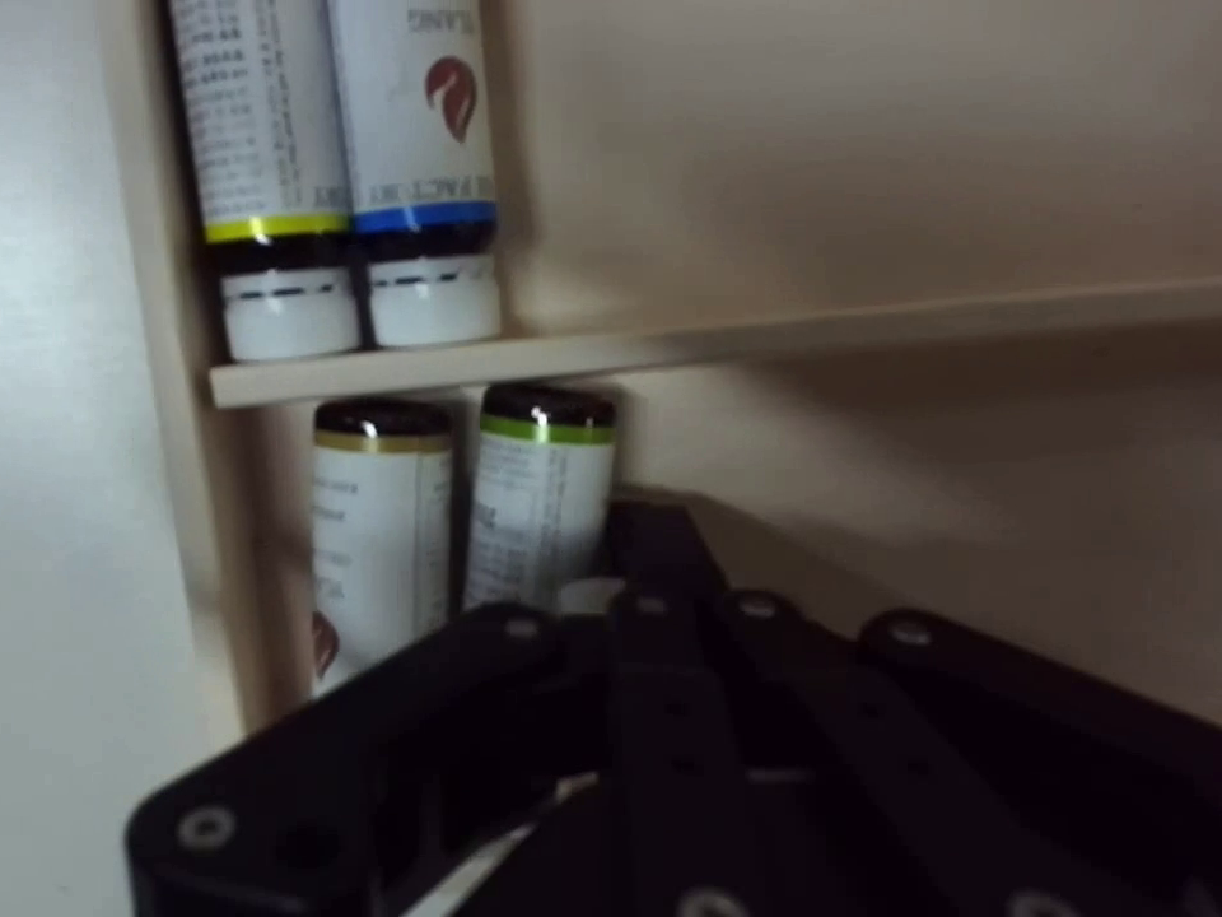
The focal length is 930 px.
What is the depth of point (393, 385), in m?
0.153
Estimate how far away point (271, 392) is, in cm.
15.2
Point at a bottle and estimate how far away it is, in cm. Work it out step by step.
Location: (256, 55)
Endpoints: (197, 183), (345, 164)
Apparent size = √((345 - 197)² + (183 - 164)²) = 149 px
Actual size ≈ 2.3 cm
Distance from the camera = focal length · actual size / apparent size = 930 · 2.3 / 149 = 14.4 cm
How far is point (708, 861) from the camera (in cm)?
7.4
